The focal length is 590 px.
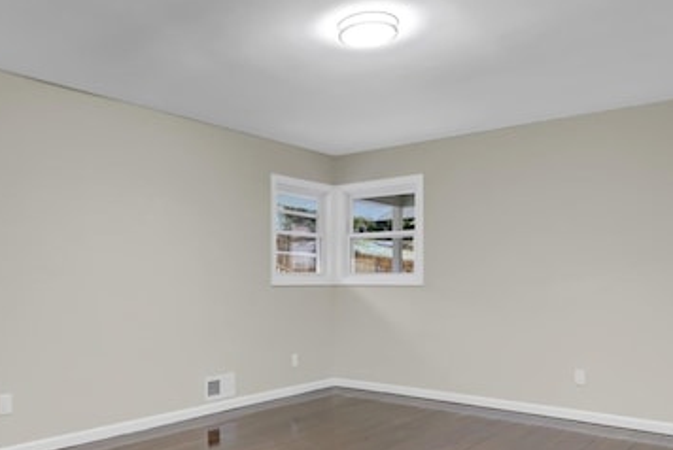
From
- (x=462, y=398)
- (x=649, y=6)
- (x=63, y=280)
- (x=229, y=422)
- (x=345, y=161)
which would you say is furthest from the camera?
(x=345, y=161)

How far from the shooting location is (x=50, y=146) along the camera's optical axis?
3.99 m

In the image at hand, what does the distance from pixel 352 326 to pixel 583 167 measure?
2703 mm

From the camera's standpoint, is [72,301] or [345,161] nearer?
[72,301]

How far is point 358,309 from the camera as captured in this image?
639cm

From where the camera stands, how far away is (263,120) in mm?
5181

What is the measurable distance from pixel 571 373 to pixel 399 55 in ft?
10.2

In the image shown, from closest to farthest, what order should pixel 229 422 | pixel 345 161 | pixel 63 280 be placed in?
pixel 63 280 < pixel 229 422 < pixel 345 161

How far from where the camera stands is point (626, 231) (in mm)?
5001

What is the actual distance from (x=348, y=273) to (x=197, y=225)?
2098mm

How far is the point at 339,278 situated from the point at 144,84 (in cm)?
325

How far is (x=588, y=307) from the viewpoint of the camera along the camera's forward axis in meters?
5.11

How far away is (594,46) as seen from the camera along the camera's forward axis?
12.2ft

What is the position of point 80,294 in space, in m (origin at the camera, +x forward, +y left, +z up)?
(4.09, 1.86, -0.50)

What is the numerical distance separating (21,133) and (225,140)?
76.2 inches

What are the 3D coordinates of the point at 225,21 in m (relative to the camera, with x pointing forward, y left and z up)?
(3.18, 0.60, 1.07)

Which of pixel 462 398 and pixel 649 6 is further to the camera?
pixel 462 398

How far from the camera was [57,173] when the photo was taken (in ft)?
13.2

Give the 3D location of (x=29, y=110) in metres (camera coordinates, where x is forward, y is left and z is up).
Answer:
(3.89, 2.09, 0.77)

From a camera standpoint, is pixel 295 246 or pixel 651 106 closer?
pixel 651 106

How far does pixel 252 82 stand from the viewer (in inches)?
164

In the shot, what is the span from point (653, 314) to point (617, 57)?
2.07m

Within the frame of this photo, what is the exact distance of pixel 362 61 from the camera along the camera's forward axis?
3.85 metres
